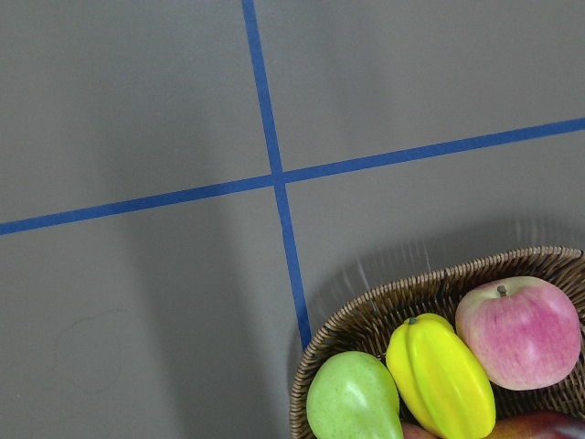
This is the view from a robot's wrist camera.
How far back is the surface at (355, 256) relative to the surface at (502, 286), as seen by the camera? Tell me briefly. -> I'd say 5.5 cm.
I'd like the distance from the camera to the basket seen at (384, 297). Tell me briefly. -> 34.5 cm or so.
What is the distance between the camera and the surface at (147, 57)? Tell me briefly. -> Its depth is about 36.6 cm.
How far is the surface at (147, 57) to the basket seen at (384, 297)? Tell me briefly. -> roughly 28.8 cm
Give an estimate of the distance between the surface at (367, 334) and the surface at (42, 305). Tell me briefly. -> Just about 29.5 cm.
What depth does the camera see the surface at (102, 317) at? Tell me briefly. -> The depth is 38.3 cm.
